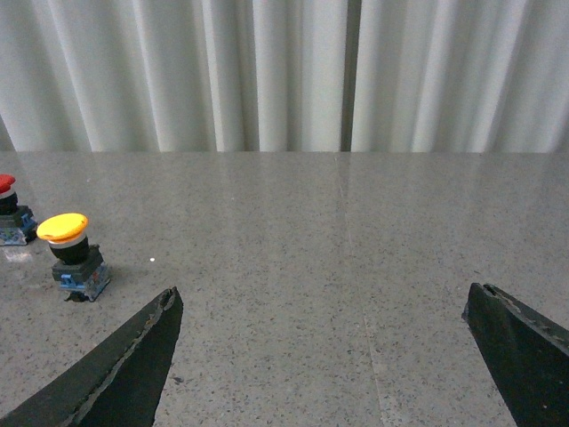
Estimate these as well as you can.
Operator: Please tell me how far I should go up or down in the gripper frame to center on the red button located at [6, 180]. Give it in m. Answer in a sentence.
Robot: The up/down offset of the red button located at [6, 180] from the tool axis, in the end effector's frame, is 0.085 m down.
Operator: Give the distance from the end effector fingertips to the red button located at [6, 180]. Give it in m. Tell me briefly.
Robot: Approximately 0.422 m.
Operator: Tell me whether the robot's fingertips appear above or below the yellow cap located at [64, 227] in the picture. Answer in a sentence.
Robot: The robot's fingertips appear below the yellow cap located at [64, 227] in the picture.
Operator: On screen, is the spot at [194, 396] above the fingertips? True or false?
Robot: False.
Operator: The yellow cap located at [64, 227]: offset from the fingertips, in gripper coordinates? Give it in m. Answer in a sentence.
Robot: Move 0.188 m to the left, 0.080 m down and 0.167 m forward.
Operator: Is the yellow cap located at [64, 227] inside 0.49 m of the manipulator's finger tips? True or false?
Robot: True.
